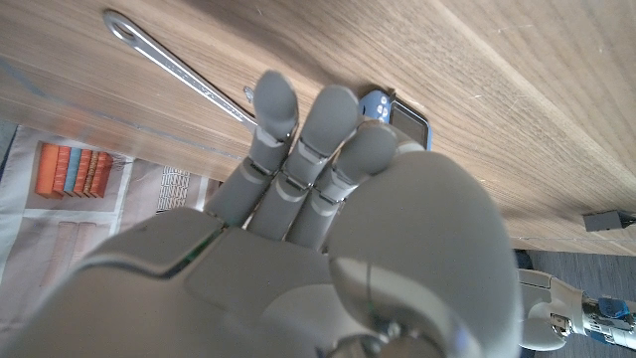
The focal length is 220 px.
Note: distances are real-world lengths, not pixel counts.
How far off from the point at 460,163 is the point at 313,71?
8.52 inches

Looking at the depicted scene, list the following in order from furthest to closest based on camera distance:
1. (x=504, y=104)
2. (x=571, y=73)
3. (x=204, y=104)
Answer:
(x=204, y=104) > (x=504, y=104) > (x=571, y=73)

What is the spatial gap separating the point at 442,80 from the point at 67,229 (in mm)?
772

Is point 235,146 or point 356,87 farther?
point 235,146

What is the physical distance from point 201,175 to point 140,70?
416mm

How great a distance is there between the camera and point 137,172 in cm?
56.7

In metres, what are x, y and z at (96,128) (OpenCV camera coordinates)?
(-0.414, -0.099, 0.406)

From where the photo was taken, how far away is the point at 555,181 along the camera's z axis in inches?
10.90

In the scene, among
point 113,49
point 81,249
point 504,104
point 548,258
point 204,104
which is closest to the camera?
point 504,104

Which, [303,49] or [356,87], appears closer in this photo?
[303,49]

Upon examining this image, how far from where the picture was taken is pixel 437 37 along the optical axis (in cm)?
13.6

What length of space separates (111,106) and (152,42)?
20.7 cm

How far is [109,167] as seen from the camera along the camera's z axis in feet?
1.80

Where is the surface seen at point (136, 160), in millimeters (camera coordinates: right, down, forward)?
(-478, -63, 570)

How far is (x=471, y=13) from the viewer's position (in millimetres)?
121

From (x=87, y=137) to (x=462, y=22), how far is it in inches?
26.52

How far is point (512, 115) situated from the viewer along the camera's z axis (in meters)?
0.19

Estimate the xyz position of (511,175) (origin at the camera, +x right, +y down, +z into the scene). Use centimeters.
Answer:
(24.3, -1.3, 28.3)

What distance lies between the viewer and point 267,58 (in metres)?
0.18

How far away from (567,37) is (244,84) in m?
0.23

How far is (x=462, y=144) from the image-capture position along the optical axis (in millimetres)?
239

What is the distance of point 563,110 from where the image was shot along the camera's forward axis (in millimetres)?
172
